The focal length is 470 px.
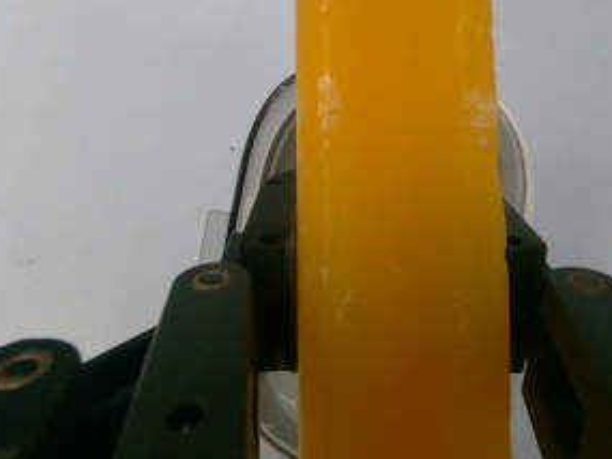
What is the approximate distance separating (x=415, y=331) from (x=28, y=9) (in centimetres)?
24.4

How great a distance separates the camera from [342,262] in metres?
0.074

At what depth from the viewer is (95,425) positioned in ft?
0.217

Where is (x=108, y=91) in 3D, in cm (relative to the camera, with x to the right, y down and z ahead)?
(-8.8, -6.2, 21.5)

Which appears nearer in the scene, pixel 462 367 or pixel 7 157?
pixel 462 367

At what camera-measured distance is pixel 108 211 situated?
0.210 metres

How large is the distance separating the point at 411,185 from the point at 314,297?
0.024 meters

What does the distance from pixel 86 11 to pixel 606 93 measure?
0.758ft

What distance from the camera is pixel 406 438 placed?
72 millimetres

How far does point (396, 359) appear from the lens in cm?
7.2

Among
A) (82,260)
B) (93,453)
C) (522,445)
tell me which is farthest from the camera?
(82,260)

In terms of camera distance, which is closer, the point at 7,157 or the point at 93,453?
the point at 93,453

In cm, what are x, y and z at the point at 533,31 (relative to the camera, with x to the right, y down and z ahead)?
(9.4, -8.2, 18.4)

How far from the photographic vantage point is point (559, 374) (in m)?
0.070

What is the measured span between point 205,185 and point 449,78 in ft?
0.474

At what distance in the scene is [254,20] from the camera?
8.11 inches

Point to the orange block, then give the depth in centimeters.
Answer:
(400, 125), 7.5 centimeters

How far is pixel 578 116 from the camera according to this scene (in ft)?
0.585
